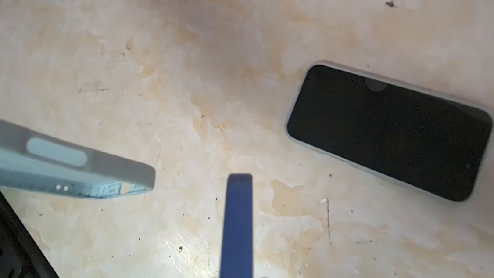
1. Do you know how wide the phone near (411, 135) is? A rough figure will do.
approximately 7 centimeters
